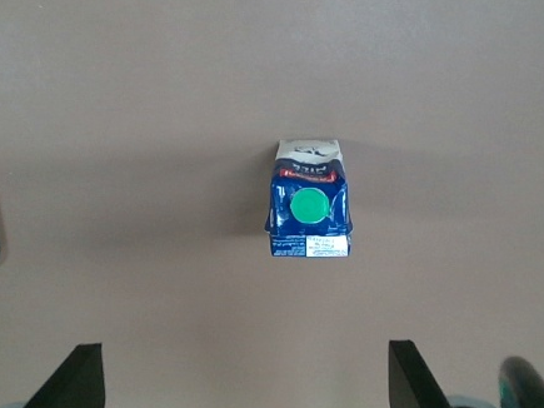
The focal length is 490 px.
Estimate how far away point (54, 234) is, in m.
0.666
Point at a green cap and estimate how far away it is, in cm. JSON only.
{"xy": [308, 207], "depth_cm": 43.5}
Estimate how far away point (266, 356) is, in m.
0.694
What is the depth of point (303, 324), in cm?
68.2
